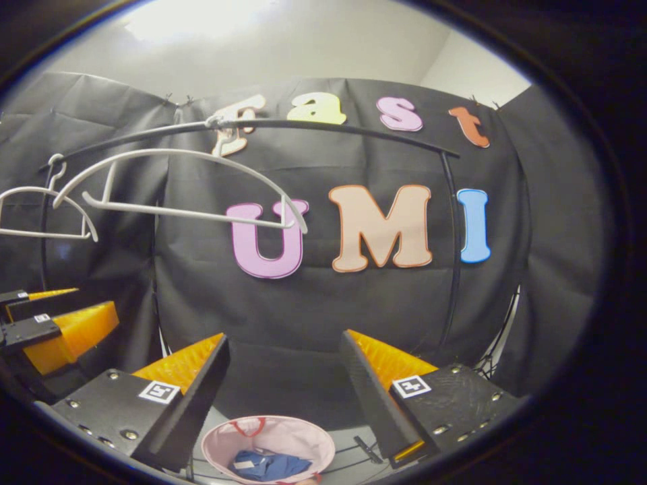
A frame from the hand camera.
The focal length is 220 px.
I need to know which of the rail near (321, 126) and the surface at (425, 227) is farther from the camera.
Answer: surface at (425, 227)
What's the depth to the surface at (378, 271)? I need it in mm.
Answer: 671
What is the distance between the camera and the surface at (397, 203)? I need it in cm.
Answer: 68
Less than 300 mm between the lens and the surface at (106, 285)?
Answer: no
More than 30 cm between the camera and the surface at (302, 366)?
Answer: yes
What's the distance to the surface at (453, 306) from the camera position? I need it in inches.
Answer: 16
